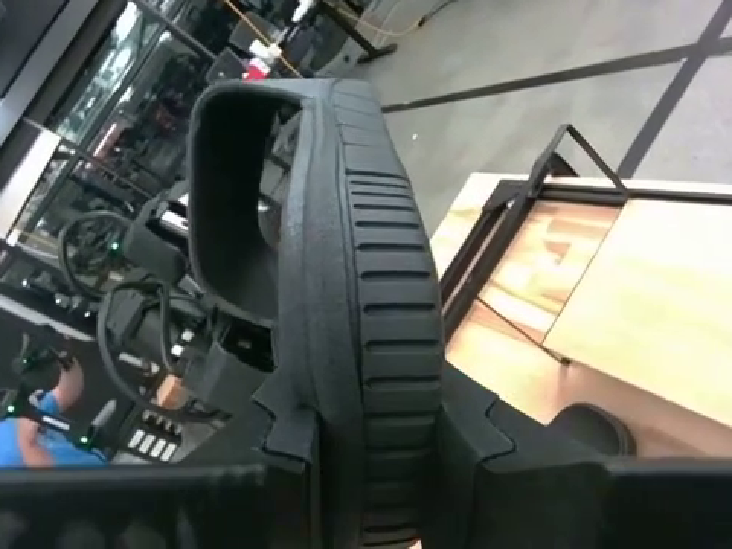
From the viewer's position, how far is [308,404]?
0.07 m

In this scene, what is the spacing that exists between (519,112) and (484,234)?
196.3 centimetres

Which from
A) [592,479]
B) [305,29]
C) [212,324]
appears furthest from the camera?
[305,29]

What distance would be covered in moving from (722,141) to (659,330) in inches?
57.73

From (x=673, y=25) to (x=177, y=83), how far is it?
11.861 ft

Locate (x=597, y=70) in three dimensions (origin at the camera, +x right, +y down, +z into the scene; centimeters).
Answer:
(100.4, -89.1, 225.3)

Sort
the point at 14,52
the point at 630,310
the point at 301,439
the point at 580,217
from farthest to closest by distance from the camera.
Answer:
the point at 14,52
the point at 580,217
the point at 630,310
the point at 301,439

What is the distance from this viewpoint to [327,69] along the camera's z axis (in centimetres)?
526.2

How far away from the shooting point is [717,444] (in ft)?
1.47

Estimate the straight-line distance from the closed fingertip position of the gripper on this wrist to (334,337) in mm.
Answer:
38

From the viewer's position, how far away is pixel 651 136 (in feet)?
6.01

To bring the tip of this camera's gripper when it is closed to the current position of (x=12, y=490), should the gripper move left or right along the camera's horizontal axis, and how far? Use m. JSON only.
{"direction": "left", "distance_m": 0.025}

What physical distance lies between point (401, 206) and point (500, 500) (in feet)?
0.15

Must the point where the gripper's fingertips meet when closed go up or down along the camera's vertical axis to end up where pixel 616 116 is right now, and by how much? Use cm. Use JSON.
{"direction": "up", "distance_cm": 63.1}

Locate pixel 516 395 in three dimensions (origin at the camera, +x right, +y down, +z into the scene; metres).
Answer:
(0.180, 0.147, 0.621)

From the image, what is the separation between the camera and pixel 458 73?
3301 mm

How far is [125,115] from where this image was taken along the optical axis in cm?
401.6

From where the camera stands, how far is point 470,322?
2.454 feet

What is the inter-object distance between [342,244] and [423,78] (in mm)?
3939

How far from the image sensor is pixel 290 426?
2.62 inches

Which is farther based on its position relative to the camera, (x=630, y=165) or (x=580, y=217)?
(x=630, y=165)

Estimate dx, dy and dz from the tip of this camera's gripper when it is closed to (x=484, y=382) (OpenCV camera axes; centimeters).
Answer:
(15.2, 12.3, 55.9)

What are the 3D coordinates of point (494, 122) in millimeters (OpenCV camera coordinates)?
(665, -792, 2655)

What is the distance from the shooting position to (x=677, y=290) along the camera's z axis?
0.50 metres

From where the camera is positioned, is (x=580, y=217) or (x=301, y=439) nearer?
(x=301, y=439)

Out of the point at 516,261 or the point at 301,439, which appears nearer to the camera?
the point at 301,439

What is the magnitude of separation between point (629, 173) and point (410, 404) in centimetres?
200.5
